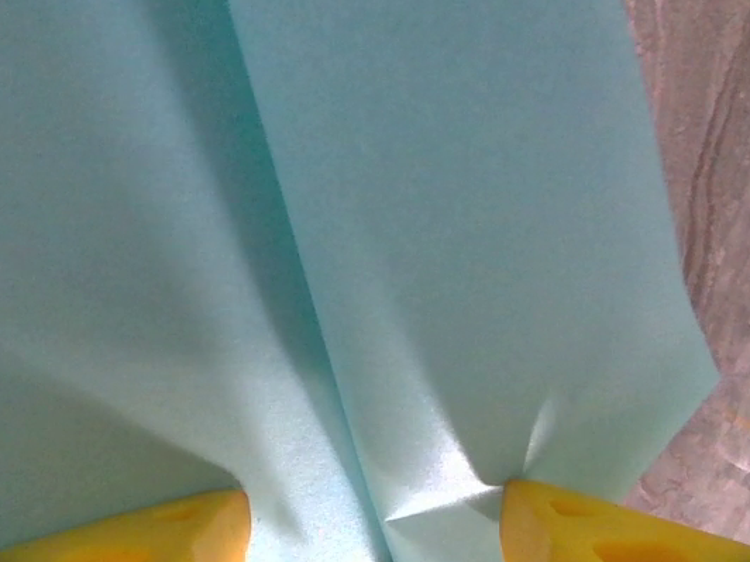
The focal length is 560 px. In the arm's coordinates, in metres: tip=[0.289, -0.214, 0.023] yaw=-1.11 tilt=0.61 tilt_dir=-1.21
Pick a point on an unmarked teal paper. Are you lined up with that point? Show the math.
Unmarked teal paper: pixel (454, 113)
Where the gripper would land if it went straight down: (336, 477)
Error right in the image: about 0.019 m
Error up in the image: about 0.062 m
Image right, in the arm's axes = (cos(yaw), sin(yaw)) = (cos(-1.11), sin(-1.11)) = (0.445, -0.896)
Image up, in the arm's axes = (-sin(yaw), cos(yaw)) = (0.896, 0.445)
Move = error right * image right + error up * image up = 0.019 * (0.445, -0.896) + 0.062 * (0.896, 0.445) = (0.064, 0.011) m
Target = tip + move = (0.289, -0.214) + (0.064, 0.011) = (0.353, -0.203) m
Length of the move = sqrt(0.064^2 + 0.011^2) = 0.065 m
Lined up (within 0.02 m)? 0.065 >= 0.02, so no
